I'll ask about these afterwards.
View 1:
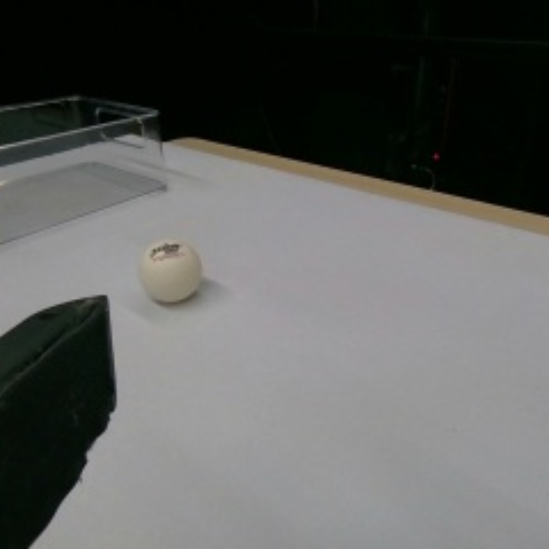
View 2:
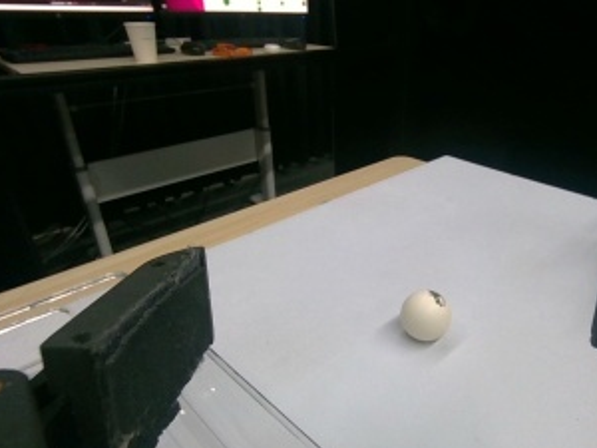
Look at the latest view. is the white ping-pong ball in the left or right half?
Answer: right
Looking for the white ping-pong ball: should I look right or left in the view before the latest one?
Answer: left
